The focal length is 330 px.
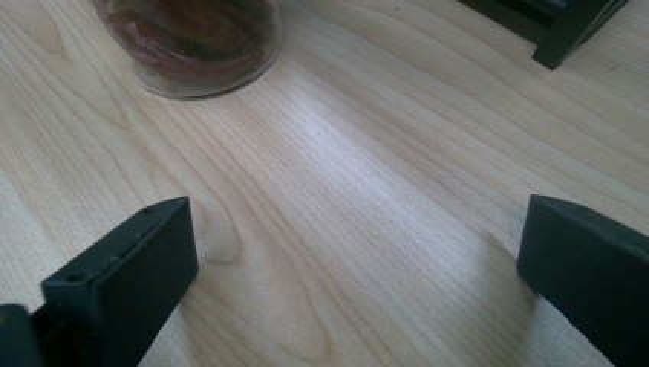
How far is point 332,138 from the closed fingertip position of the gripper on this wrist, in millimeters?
23

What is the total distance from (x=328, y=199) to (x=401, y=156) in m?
0.029

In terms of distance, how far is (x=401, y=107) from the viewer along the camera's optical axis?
0.399 ft

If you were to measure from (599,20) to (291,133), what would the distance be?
0.118m

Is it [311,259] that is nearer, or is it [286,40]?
[311,259]

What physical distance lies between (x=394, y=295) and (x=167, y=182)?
79 millimetres

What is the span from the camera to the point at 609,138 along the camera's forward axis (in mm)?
115

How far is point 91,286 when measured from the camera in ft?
0.167

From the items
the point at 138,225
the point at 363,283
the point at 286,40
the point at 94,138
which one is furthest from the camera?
the point at 286,40

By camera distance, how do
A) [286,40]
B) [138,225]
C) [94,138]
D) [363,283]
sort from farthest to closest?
[286,40] → [94,138] → [363,283] → [138,225]

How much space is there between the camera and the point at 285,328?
0.088m

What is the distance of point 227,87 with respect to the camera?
0.123m

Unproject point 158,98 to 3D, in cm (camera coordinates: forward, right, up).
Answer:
(12.5, -6.2, 3.2)

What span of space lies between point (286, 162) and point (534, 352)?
8.8cm

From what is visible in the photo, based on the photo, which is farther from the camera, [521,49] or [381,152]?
[521,49]

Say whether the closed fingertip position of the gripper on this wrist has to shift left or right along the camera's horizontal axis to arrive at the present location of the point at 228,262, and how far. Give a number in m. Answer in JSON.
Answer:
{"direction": "left", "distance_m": 0.036}

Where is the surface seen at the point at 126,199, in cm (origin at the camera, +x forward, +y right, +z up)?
(10.6, -6.3, -0.5)

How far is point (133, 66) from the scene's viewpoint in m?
0.122

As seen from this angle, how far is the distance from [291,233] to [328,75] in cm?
6.5

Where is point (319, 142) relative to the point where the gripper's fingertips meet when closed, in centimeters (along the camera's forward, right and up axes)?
(0.3, -1.1, 2.0)

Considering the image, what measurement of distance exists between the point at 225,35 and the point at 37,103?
0.078m

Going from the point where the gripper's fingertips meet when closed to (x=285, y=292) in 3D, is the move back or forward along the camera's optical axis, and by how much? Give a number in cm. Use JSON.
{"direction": "back", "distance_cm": 2.0}

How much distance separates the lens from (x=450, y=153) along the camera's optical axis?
113 mm

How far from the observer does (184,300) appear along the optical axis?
92 millimetres

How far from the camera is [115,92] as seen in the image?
0.413 feet

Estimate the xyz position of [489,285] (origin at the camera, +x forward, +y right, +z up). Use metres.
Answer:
(0.093, 0.046, -0.029)

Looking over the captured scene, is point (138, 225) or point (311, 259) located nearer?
point (138, 225)
